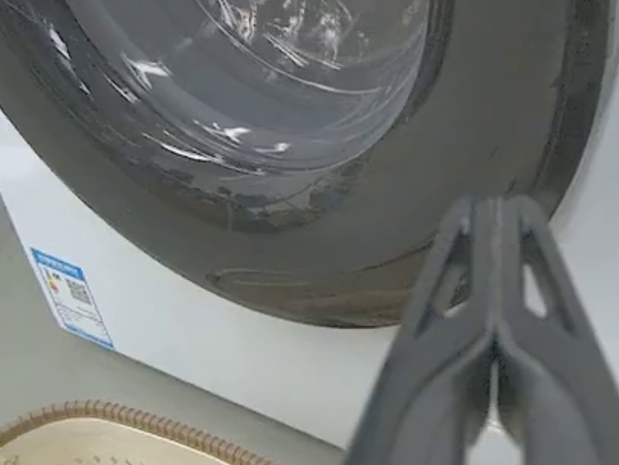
1. From where this photo was taken, how far away is the spot at pixel column 95, row 352? In cm, please. Leave out the unit.
86.8
2. Estimate the distance from the camera to the spot at pixel column 29, row 16. In cm, please. Leave out the unit.
54.6
3. Does the spot at pixel column 124, row 175 appear closer to the camera than the spot at pixel column 523, row 68 in this picture? (Y/N)
N
4. If I'm looking through this camera, how far away is the spot at pixel column 564, row 95? In cm, please. Leave out the unit.
30.4
5. Estimate depth: the spot at pixel column 401, row 51. In cm, please. Leave out the unit.
43.8
6. Where along the depth axis is the spot at pixel column 352, row 222, counting from the camera? In cm, please. Leave out the unit.
44.2
7. What's the length of the vector from the spot at pixel column 352, row 222 to the spot at pixel column 29, row 16? In cm, please. Leave out the unit.
27.3
